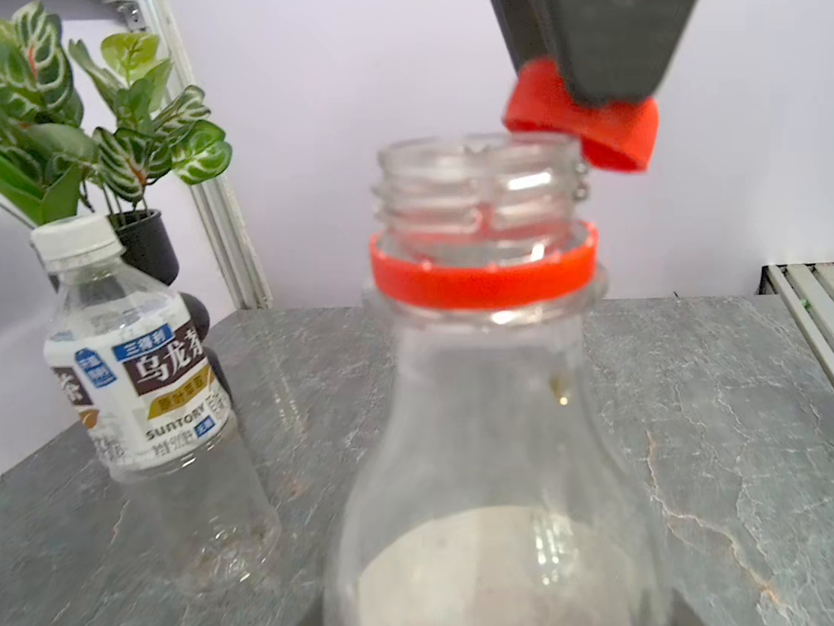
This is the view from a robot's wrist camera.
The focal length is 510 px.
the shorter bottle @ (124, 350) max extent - 8.4 inches
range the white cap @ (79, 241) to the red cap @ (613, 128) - 9.9 inches
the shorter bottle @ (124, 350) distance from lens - 9.3 inches
